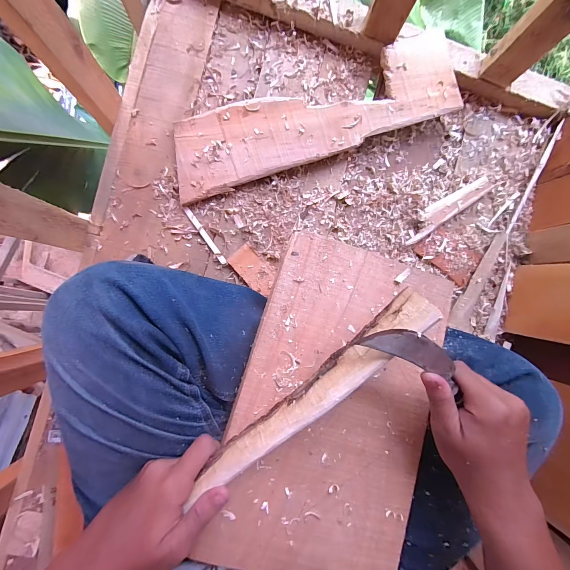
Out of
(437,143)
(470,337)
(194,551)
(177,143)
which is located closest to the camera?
(194,551)

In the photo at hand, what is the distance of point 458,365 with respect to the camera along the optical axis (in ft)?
0.853

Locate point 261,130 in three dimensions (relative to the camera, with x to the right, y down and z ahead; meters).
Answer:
(-0.036, -0.239, 0.461)

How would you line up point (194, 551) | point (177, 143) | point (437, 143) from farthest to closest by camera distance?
point (437, 143) > point (177, 143) > point (194, 551)

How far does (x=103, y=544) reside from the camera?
0.745 ft

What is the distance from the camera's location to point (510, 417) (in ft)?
0.755

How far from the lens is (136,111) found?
467 mm

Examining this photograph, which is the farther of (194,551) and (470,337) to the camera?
(470,337)

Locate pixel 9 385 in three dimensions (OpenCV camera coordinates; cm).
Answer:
(-35.8, 13.1, 38.7)

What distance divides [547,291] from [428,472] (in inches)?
13.83

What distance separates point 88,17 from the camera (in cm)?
113.2

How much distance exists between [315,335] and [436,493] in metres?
0.216

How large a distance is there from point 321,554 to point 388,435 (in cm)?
12.6

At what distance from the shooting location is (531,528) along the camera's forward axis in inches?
9.22

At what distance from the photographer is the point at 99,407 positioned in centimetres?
25.2

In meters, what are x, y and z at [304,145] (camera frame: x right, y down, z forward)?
(0.030, -0.217, 0.463)

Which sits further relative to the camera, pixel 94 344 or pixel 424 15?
pixel 424 15

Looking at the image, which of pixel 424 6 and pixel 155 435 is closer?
pixel 155 435

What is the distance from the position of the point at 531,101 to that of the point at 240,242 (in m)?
0.537

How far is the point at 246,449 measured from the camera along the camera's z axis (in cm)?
25.1

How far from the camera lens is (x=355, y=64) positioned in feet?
1.622

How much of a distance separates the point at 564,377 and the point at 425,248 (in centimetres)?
26.5

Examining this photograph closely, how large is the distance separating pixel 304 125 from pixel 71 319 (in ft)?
1.334
